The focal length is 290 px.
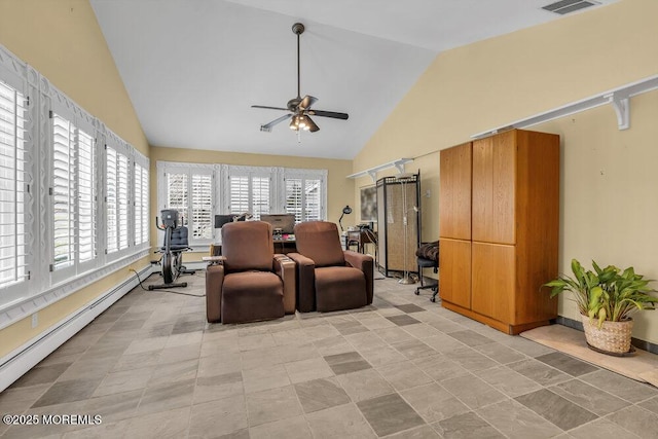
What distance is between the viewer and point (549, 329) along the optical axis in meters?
3.09

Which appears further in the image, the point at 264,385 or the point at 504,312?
the point at 504,312

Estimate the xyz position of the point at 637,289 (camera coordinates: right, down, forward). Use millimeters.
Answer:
(2547, 576, 2420)

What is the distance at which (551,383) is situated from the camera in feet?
6.98

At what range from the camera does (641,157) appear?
259cm

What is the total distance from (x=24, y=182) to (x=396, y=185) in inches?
194

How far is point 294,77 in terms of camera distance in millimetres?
4902

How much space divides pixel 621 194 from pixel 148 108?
6.72 meters

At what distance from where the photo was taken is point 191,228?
6.77m

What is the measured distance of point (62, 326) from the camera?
9.17 feet

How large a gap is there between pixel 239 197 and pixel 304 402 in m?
5.81

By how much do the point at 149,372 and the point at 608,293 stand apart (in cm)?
391

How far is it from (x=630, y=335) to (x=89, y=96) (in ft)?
20.0

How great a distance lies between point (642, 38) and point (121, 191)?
636 cm

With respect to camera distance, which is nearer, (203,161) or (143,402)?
(143,402)

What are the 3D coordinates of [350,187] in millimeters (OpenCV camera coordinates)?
(590, -893, 8219)

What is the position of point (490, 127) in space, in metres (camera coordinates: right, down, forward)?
(2.21, -1.25, 4.00)

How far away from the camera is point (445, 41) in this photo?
4195 millimetres

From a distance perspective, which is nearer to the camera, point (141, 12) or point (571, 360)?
point (571, 360)

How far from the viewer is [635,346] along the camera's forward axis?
8.68ft

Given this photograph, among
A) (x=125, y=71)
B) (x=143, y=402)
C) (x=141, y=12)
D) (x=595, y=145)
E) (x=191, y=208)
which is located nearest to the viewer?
(x=143, y=402)

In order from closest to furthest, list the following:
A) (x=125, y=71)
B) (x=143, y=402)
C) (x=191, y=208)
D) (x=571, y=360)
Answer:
(x=143, y=402), (x=571, y=360), (x=125, y=71), (x=191, y=208)

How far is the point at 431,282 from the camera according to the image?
17.1 feet
